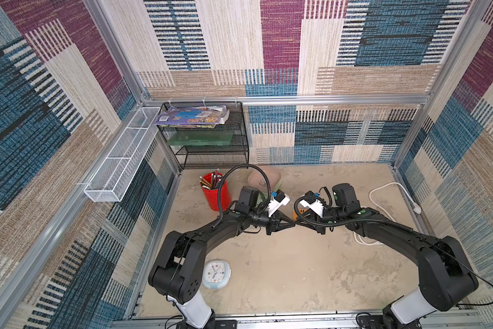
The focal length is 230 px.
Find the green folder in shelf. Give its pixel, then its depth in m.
(181, 138), 1.008 m
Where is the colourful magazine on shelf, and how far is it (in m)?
(208, 116), 0.830 m
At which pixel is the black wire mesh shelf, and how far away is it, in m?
(225, 144), 0.951 m
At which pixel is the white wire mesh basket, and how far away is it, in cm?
(106, 184), 70.6 cm
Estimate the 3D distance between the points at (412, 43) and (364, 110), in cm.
28.2
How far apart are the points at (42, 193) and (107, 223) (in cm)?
23.3
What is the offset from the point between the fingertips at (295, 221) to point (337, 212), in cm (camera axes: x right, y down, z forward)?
13.2, -4.1, -6.9
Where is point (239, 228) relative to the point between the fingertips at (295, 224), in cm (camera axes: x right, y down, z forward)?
-17.4, -1.0, -14.1
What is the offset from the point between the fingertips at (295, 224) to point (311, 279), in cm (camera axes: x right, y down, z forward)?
6.6, 21.6, 4.4
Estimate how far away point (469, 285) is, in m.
0.464
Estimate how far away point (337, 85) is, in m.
0.937
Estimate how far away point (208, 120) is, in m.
0.816
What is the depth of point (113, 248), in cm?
78.8
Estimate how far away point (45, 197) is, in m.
0.560
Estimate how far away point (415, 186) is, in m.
1.124
